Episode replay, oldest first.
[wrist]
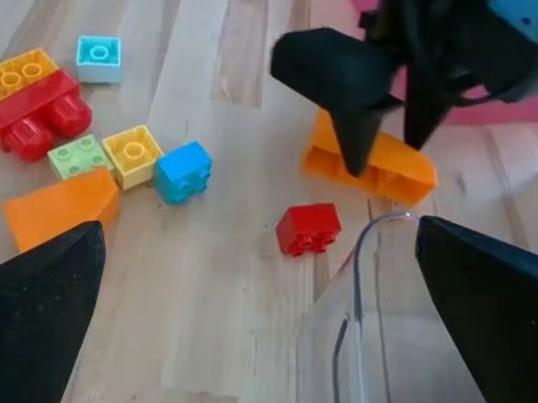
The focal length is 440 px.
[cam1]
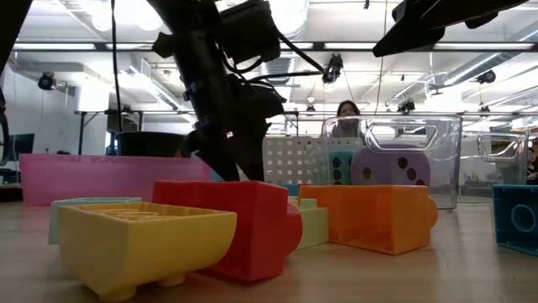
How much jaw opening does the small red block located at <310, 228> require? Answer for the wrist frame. About 42 mm.
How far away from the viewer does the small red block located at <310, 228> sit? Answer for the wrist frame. About 272 mm.
